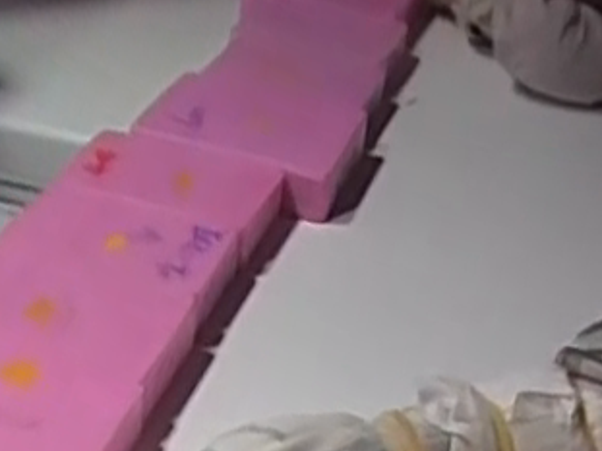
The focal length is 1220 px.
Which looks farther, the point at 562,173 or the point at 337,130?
the point at 562,173

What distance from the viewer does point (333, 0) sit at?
57.0cm

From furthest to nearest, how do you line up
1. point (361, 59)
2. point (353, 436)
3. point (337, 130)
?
point (361, 59)
point (337, 130)
point (353, 436)

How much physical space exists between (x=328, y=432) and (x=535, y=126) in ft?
0.936

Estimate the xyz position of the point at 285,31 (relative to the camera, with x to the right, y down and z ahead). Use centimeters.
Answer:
(-0.7, -8.5, 54.9)

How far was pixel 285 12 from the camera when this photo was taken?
1.855ft

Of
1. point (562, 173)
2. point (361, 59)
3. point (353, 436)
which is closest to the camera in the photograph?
point (353, 436)

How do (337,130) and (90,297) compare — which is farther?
(337,130)

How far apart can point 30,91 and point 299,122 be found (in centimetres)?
12.8

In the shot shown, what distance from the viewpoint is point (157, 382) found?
1.089ft

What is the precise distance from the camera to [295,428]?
294 mm

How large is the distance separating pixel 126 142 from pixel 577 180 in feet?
0.770

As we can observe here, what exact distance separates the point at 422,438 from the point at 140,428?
7.6 cm

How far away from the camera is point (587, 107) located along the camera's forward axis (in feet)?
1.748

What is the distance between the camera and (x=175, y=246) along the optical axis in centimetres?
38.3

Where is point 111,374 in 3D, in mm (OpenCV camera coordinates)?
(-51, 40, 328)

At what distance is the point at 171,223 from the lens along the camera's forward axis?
39.4 centimetres

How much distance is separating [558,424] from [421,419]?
0.035 m

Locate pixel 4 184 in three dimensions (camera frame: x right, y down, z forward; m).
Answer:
(-0.114, -0.015, 0.474)

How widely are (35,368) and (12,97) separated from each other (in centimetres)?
21.0

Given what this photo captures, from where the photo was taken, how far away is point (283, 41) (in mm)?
540

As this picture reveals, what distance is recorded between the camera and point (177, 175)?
1.383 feet

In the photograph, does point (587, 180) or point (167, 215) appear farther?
point (587, 180)
